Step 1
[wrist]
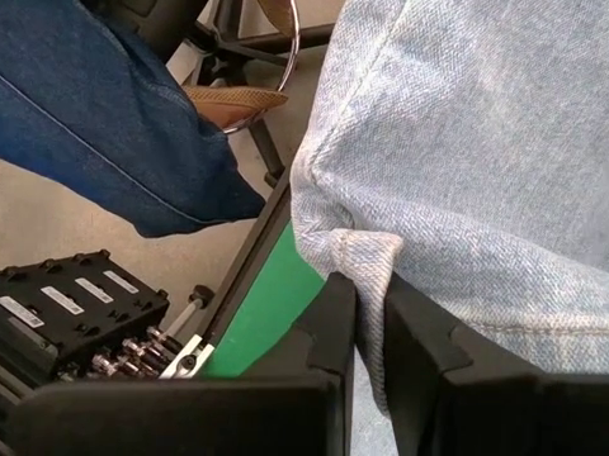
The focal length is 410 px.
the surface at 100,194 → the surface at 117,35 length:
19.2 centimetres.
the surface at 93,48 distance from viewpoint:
46.7 centimetres.
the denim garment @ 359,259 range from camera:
9.8 centimetres.
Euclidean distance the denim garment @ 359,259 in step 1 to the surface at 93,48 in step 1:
49.2 centimetres.
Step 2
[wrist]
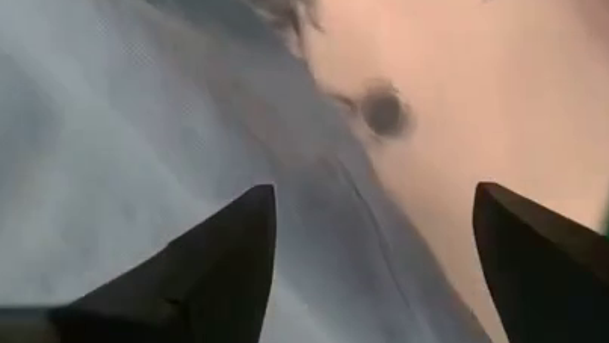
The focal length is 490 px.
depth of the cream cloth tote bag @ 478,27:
16.7 centimetres.
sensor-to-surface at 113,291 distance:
6.5 centimetres.
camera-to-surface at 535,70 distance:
16.8 centimetres.
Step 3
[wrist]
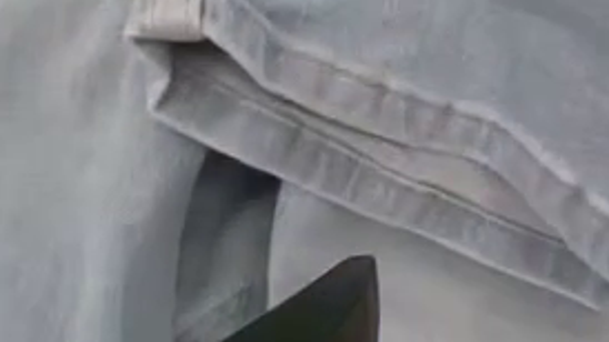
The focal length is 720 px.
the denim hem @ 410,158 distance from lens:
22.0 centimetres.
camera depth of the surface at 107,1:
22.9 centimetres.
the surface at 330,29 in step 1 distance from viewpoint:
97.9 centimetres.
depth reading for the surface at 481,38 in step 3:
21.8 centimetres.
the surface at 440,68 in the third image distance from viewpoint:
21.7 centimetres.
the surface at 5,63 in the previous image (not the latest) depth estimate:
14.6 centimetres.
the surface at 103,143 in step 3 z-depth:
22.7 centimetres.
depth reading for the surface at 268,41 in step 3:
21.5 centimetres.
